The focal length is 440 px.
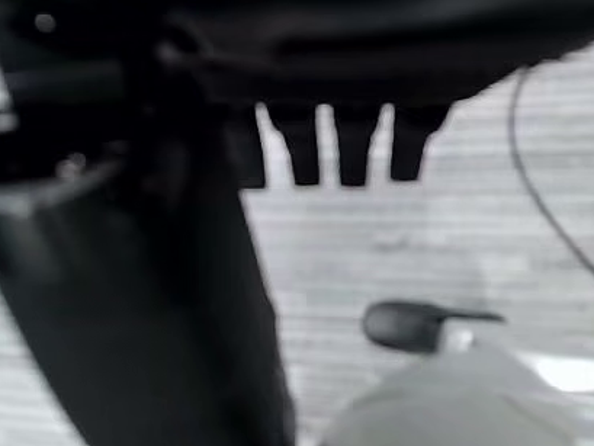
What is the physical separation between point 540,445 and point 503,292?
0.538 m

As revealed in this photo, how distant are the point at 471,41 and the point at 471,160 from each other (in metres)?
0.595

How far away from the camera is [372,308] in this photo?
0.573 metres

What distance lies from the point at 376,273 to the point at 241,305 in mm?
565

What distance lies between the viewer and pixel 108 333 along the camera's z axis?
0.233 ft

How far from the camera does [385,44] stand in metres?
0.059

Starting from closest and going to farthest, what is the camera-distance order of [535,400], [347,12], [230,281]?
[347,12], [230,281], [535,400]

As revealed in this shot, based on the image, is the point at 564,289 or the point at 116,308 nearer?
the point at 116,308

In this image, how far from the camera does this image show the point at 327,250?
2.156 feet

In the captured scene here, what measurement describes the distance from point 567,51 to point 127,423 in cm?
9.5

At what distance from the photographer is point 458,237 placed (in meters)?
0.605

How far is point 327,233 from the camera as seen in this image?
659mm

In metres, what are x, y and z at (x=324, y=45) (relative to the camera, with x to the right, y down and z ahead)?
(0.004, -0.025, 0.060)

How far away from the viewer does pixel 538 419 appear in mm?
105

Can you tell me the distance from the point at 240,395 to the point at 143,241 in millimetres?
39

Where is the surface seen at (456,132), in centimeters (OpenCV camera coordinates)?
(23.2, -13.1, 60.9)

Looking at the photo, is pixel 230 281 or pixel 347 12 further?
pixel 230 281

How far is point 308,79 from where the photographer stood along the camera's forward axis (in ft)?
0.227

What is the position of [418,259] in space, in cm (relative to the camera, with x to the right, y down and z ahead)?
(17.5, 5.2, 61.8)

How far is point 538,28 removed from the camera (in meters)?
0.056

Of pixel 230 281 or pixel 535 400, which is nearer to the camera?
pixel 230 281

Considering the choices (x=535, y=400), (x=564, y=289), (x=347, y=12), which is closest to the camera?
(x=347, y=12)
